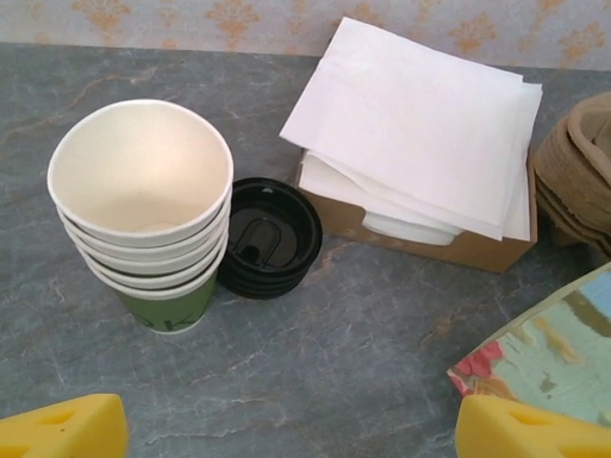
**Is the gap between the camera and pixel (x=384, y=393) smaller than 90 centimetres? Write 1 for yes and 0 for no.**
1

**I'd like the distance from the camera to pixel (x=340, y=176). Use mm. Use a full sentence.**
Pixel (x=340, y=176) is at a depth of 397 millimetres.

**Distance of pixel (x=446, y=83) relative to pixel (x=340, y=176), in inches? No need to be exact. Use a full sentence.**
A straight line from pixel (x=340, y=176) to pixel (x=446, y=83) would be 7 inches long.

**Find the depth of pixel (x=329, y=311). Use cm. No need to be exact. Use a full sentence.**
The range from the camera to pixel (x=329, y=311) is 39 centimetres.

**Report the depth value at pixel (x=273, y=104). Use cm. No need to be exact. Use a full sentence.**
Pixel (x=273, y=104) appears at a camera distance of 51 centimetres.

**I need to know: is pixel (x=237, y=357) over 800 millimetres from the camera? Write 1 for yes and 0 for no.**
0

